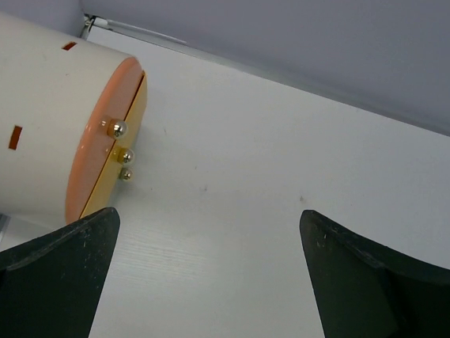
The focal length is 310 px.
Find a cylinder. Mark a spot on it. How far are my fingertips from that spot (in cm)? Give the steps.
Where the fingertips would meet: pixel (209, 214), depth ≈ 14.9 cm
Cylinder: pixel (34, 119), depth ≈ 27.4 cm
Forward = object depth - fingertip depth = 27.4 - 14.9 = 12.5 cm
Right of the fingertips ≈ -16.1 cm
Down from the fingertips ≈ -7.0 cm
Distance = sqrt(forward^2 + right^2 + down^2) = sqrt(12.5^2 + (-16.1)^2 + (-7.0)^2) = 21.6 cm
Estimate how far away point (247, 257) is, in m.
0.534
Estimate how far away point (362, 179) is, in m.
0.646
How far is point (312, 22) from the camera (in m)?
0.590
